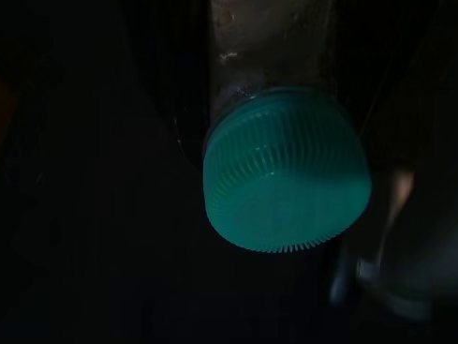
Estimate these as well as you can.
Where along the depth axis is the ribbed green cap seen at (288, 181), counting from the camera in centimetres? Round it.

roughly 6 centimeters

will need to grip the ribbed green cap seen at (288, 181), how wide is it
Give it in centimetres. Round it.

roughly 3 centimeters

